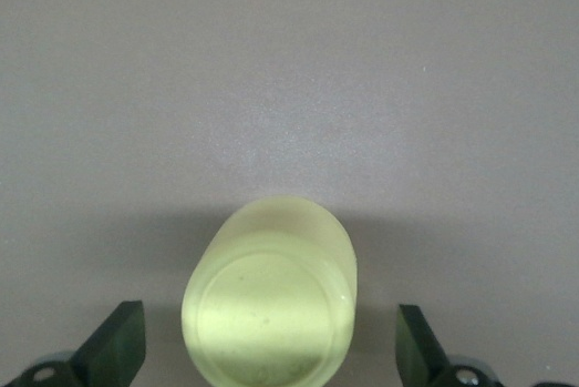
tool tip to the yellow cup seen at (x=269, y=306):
3.2 cm
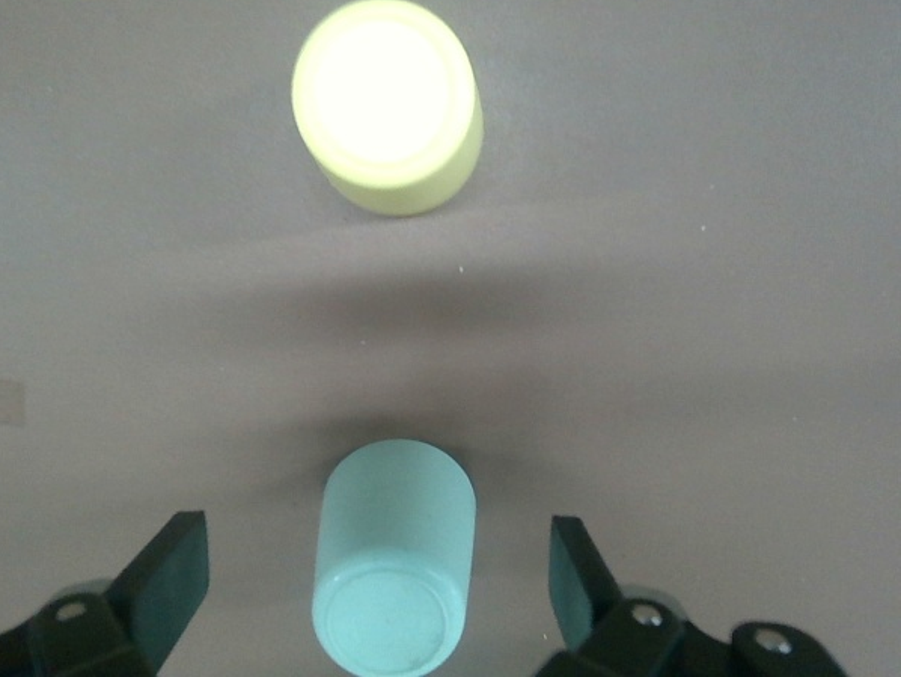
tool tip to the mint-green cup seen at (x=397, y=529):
5.6 cm
